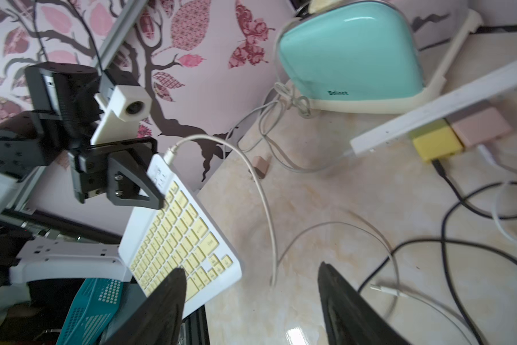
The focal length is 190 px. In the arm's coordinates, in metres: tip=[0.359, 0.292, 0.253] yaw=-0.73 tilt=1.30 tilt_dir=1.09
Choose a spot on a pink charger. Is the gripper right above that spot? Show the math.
Pink charger: pixel (478, 118)
Where the gripper would land: (385, 324)
Error right in the image ≈ 0.188 m
Error up in the image ≈ 0.179 m
Image right, in the arm's axes = (cos(yaw), sin(yaw)) = (cos(-0.73), sin(-0.73)) = (0.745, -0.667)
Image up, in the arm's axes = (-sin(yaw), cos(yaw)) = (0.667, 0.745)
Move = error right · image right + error up · image up = 0.188 · (0.745, -0.667) + 0.179 · (0.667, 0.745) = (0.259, 0.008) m
Goal = tip + move = (0.359, 0.292) + (0.259, 0.008) = (0.618, 0.300) m
Distance to move = √(0.259² + 0.008²) = 0.259 m
Lined up (within 0.02 m)? 0.259 ≥ 0.02, so no
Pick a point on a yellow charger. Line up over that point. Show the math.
Yellow charger: pixel (435, 140)
Where the gripper would land: (385, 324)
Error right in the image ≈ 0.144 m
Error up in the image ≈ 0.175 m
Image right, in the arm's axes = (cos(yaw), sin(yaw)) = (cos(-0.73), sin(-0.73)) = (0.745, -0.667)
Image up, in the arm's axes = (-sin(yaw), cos(yaw)) = (0.667, 0.745)
Move = error right · image right + error up · image up = 0.144 · (0.745, -0.667) + 0.175 · (0.667, 0.745) = (0.224, 0.034) m
Goal = tip + move = (0.359, 0.292) + (0.224, 0.034) = (0.583, 0.326) m
Distance to move = √(0.224² + 0.034²) = 0.227 m
Already lined up (within 0.02 m)? 0.227 ≥ 0.02, so no
